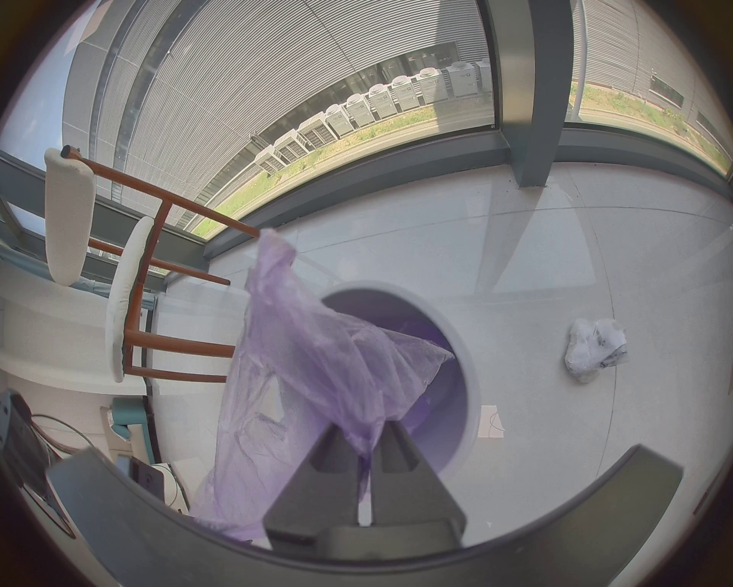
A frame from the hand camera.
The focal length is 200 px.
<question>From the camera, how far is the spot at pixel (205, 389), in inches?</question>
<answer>Maybe 32.2 in.</answer>
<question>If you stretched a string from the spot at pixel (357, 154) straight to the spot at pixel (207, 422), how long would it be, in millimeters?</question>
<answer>Roughly 1390 mm.</answer>
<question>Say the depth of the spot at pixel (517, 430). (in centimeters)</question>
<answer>26.2 cm, roughly.</answer>
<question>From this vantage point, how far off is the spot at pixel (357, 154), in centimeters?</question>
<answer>Somewhere near 48.1 cm.</answer>
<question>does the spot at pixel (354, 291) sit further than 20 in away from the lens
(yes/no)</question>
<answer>no</answer>
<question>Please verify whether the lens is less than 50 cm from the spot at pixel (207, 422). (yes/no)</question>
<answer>no</answer>
